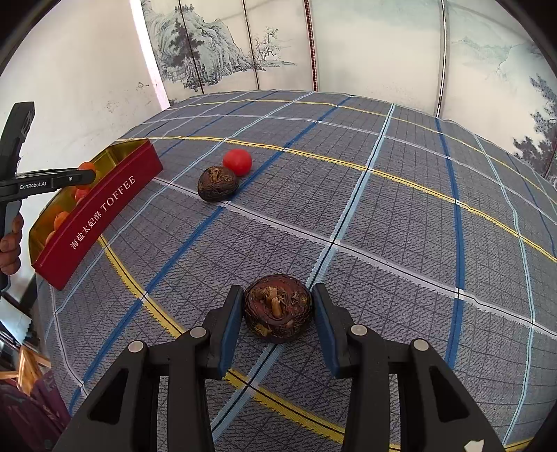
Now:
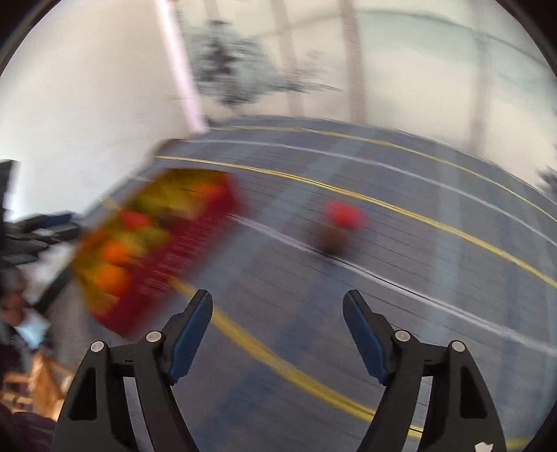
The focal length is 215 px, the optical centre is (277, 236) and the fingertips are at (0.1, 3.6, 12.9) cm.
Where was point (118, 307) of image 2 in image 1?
[50, 259]
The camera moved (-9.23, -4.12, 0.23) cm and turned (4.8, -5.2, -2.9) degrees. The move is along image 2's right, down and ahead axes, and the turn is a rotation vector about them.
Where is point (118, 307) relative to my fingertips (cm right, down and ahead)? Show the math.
In image 1: (50, 259)
Lens distortion: too large to triangulate
Depth by eye ≈ 14.8 cm
Right of the camera ≈ -14.4 cm
Down from the camera ≈ 6.5 cm
From the fingertips = (right, down, depth) − fingertips = (-14.4, 6.5, 14.8) − (0.1, 3.6, 12.9) = (-14.5, 2.9, 1.9) cm
Between the fingers? no
